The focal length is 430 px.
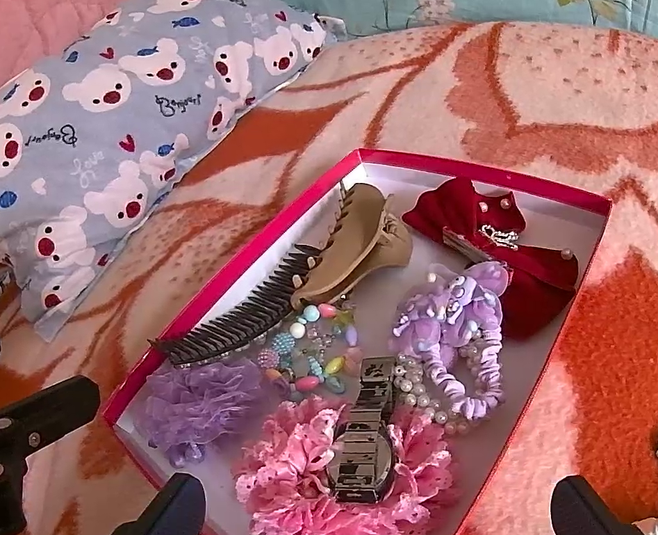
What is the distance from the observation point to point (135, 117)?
0.412 metres

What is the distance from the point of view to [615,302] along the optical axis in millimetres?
213

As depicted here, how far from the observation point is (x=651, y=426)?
0.161 meters

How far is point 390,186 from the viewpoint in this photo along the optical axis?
347mm

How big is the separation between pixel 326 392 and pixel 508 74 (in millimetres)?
380

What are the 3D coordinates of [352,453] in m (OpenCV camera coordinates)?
(0.009, 0.077, 0.166)

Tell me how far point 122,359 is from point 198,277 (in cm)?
9.0

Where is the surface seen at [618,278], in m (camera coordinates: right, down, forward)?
(0.178, -0.001, 0.224)

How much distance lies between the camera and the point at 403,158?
0.336 meters

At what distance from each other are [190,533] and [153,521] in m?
0.015

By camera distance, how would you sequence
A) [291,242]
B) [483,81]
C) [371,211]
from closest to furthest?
1. [371,211]
2. [291,242]
3. [483,81]

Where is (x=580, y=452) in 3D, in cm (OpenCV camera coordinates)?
(11.8, 8.3, 16.2)

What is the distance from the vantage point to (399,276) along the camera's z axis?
27.2cm

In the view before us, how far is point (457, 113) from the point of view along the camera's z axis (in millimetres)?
386

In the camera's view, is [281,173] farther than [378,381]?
Yes

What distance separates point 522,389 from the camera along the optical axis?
18.5 centimetres

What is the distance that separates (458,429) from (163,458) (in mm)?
164

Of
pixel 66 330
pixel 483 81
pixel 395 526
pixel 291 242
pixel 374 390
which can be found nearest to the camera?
pixel 395 526

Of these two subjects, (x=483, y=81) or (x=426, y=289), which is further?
(x=483, y=81)

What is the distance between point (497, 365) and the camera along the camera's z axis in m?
0.181

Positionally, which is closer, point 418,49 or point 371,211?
point 371,211

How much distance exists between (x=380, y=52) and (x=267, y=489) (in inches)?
20.03

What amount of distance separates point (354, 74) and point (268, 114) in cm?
11.9
